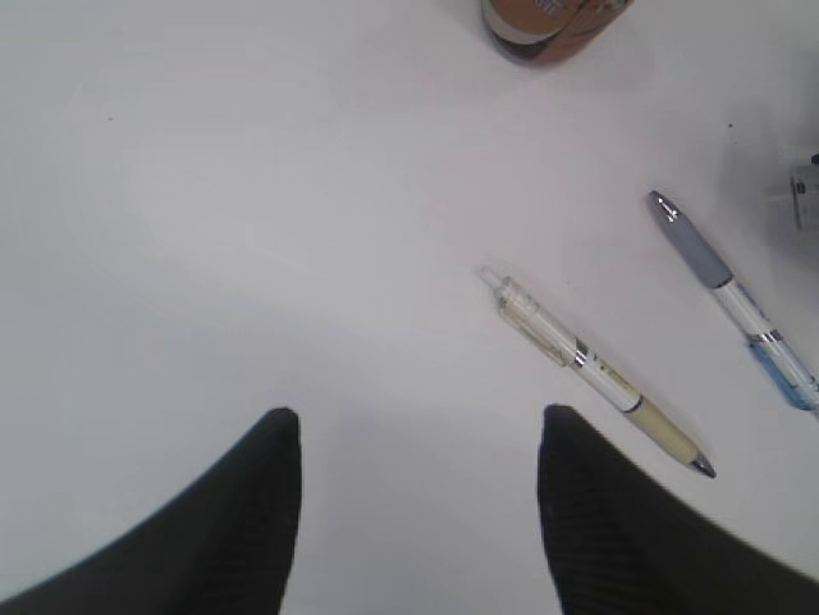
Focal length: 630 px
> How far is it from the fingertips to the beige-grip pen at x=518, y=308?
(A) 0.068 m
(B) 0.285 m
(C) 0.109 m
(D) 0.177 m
D
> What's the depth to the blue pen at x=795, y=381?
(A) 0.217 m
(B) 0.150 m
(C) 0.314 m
C
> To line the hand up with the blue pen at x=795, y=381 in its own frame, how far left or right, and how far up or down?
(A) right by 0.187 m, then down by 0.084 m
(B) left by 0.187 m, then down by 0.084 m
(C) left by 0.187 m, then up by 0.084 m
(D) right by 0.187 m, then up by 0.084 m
A
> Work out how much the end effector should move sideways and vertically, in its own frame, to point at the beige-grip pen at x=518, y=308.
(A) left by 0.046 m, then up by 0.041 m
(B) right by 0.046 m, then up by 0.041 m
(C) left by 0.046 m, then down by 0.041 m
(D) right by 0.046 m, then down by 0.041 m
D
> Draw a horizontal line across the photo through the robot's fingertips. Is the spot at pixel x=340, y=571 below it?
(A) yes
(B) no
A
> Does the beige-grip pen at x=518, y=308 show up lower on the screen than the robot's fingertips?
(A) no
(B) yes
A
